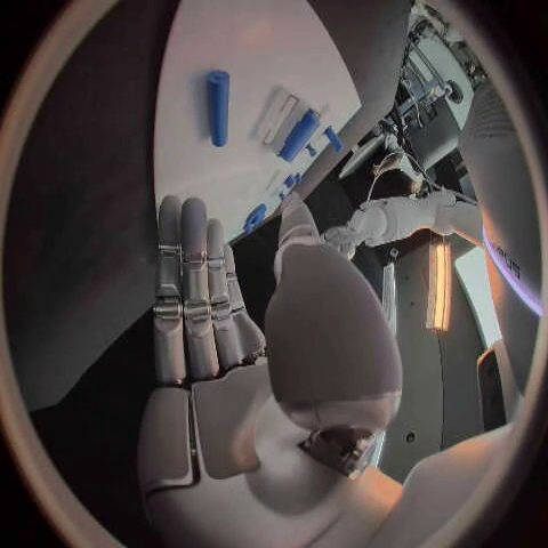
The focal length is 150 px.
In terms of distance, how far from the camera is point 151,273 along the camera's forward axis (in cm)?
20.5

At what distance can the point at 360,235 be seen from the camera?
387mm

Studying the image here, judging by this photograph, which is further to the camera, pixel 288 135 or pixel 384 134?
pixel 384 134

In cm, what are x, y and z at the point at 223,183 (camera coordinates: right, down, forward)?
(-6.1, -9.4, 18.2)

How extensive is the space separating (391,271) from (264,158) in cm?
349.2

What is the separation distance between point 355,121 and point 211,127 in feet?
1.336

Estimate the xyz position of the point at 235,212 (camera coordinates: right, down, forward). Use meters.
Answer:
(-0.067, -0.096, 0.289)

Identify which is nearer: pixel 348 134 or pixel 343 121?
pixel 343 121

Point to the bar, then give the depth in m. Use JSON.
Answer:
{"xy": [218, 105], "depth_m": 0.073}

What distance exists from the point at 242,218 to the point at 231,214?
0.213ft

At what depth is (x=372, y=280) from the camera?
2.267 metres

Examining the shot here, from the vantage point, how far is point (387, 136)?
100.8 centimetres

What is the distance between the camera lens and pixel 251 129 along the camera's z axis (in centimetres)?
13.4

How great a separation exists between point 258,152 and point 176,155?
0.369 feet

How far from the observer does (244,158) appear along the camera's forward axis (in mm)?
169

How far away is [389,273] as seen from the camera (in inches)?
102.74

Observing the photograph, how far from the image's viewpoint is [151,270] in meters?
0.198

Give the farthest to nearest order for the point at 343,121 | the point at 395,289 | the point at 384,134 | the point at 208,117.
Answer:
the point at 395,289 > the point at 384,134 > the point at 343,121 > the point at 208,117
